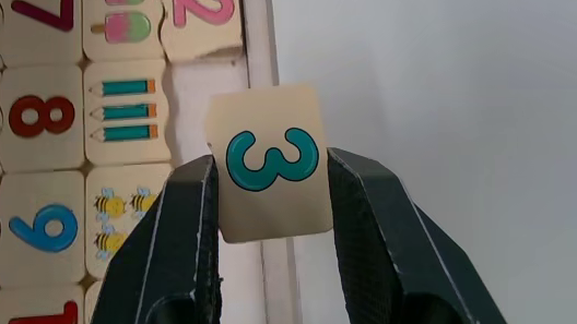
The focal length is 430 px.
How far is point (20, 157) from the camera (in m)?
0.14
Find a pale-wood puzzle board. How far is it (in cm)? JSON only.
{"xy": [186, 144], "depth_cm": 14.4}
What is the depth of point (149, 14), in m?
0.15
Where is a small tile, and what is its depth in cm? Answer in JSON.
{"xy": [202, 27], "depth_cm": 14.9}
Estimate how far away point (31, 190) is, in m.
0.14
